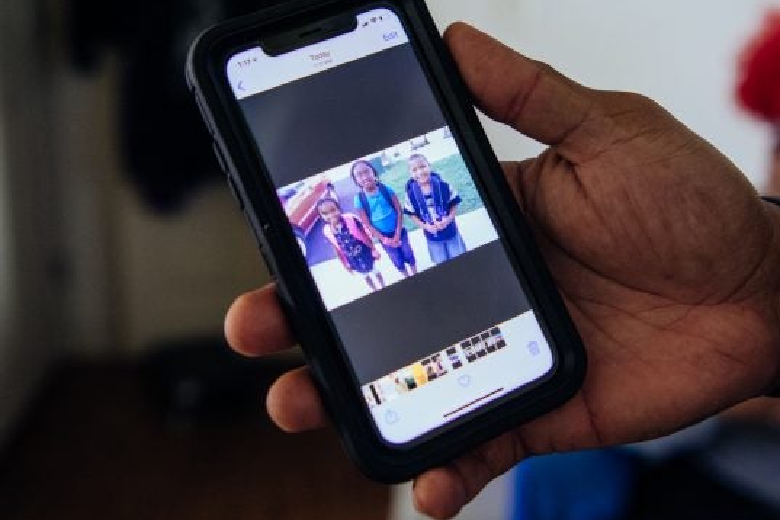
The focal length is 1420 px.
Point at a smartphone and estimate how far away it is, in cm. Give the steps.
Pixel: (384, 225)
Opposite edges: (283, 7), (484, 439)
Size in the image = √((484 − 283)² + (439 − 7)²) = 476 px
Real size ≈ 15.5 cm
Distance = focal length × real size ÷ size in the image = 1420 × 15.5 ÷ 476 = 46.2 cm
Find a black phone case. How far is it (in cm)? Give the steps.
Pixel: (292, 259)
Opposite edges: (270, 10), (480, 442)
Size in the image = √((480 − 270)² + (442 − 10)²) = 480 px
Real size ≈ 15.3 cm
Distance = focal length × real size ÷ size in the image = 1420 × 15.3 ÷ 480 = 45.3 cm
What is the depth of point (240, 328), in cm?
46.3
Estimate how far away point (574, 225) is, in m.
0.486
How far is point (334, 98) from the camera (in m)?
0.463
